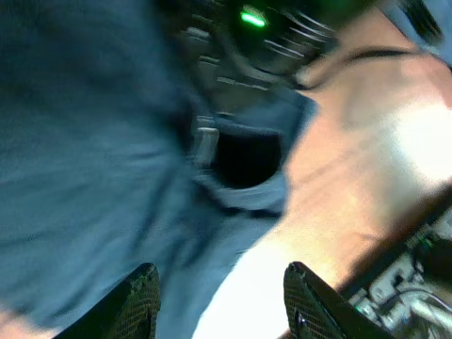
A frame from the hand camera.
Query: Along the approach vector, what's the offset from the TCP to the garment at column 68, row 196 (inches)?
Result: About 5.4 inches, forward only.
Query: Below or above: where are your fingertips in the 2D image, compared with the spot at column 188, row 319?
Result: The fingertips appear above the spot at column 188, row 319 in the 2D image.
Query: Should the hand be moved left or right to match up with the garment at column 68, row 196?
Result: Left, I think.
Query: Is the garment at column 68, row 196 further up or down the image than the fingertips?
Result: The garment at column 68, row 196 is further up in the image.
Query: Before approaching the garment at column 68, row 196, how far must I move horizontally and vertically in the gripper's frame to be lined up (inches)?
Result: Go 4.8 inches left and 2.1 inches down.
